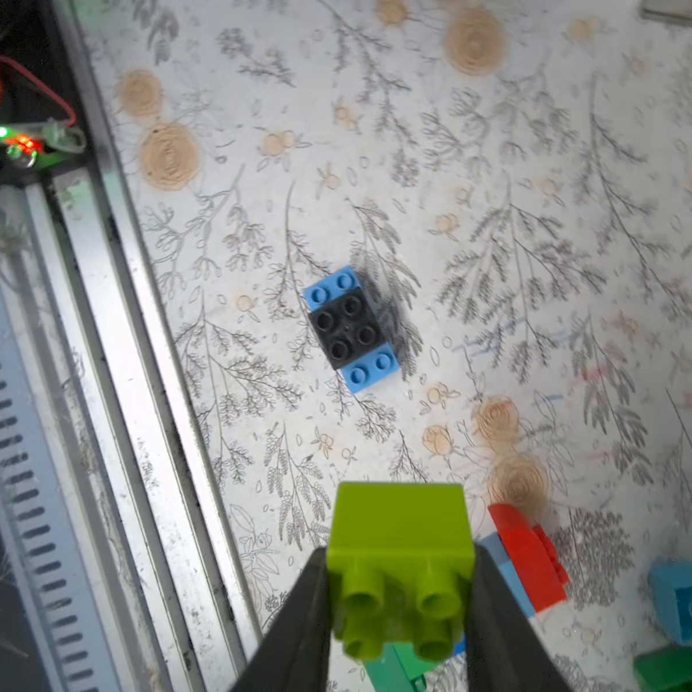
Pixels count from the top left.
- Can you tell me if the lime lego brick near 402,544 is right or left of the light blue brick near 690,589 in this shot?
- Left.
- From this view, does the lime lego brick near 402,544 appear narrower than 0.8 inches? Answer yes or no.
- No.
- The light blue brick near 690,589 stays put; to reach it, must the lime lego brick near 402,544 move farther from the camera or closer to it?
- Farther.
